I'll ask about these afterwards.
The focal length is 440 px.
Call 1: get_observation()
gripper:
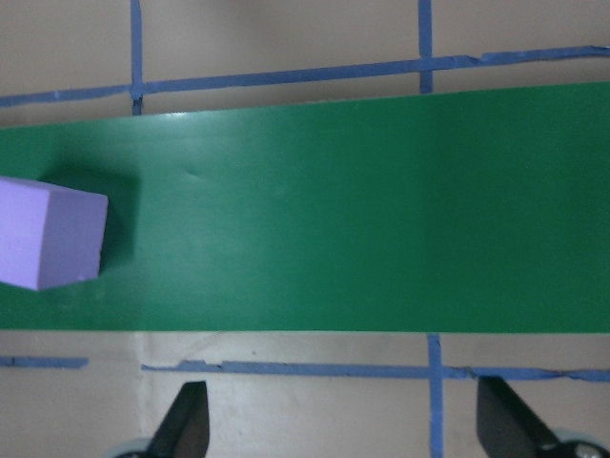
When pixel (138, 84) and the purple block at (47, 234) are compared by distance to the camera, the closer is the purple block at (47, 234).
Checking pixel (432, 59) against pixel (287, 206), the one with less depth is pixel (287, 206).
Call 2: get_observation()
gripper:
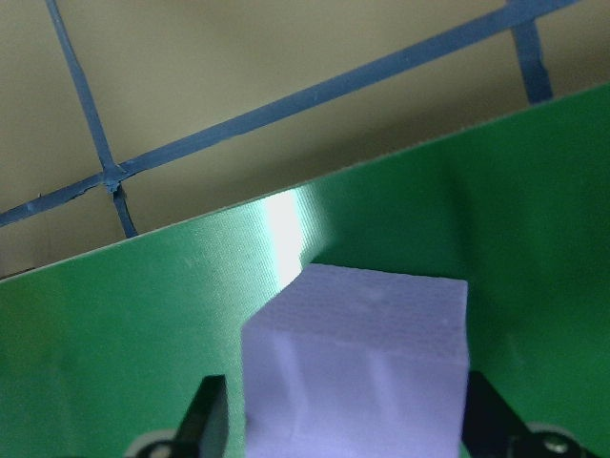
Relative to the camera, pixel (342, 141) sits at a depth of 23.2 cm.
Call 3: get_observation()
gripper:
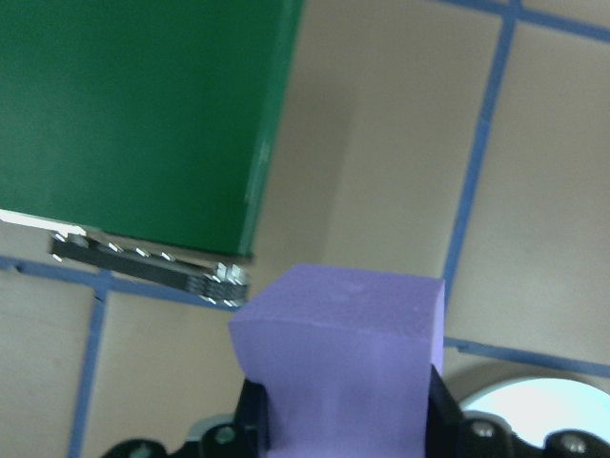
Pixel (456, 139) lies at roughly 29.5 cm from the camera.
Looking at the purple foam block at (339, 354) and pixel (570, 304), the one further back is pixel (570, 304).
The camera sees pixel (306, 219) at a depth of 29.8 cm.
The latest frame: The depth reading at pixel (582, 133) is 30.0 cm.
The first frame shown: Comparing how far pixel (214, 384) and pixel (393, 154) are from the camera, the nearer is pixel (393, 154).
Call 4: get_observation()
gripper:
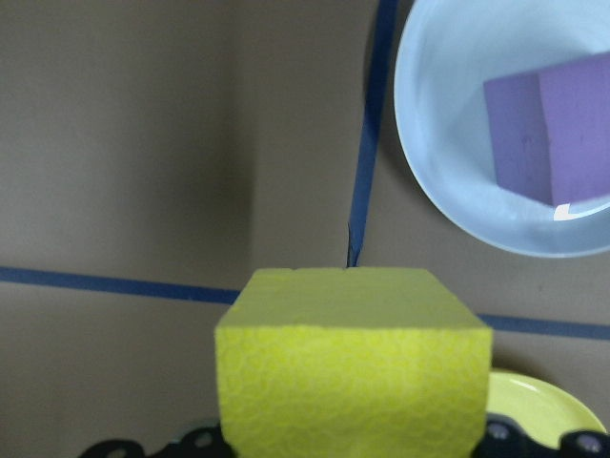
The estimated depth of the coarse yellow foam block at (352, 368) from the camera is 10.7 cm.
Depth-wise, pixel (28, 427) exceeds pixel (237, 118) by 5.2 cm.
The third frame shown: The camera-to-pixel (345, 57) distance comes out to 28.4 cm.
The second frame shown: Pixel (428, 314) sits 13.8 cm from the camera.
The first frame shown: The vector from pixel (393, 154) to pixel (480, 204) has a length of 6.3 cm.
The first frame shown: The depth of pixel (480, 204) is 27.5 cm.
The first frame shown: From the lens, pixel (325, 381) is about 36.3 cm away.
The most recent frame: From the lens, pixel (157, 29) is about 24.1 cm away.
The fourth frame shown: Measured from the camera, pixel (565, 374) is 28.9 cm away.
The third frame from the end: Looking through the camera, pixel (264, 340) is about 13.2 cm away.
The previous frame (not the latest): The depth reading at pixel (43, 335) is 30.0 cm.
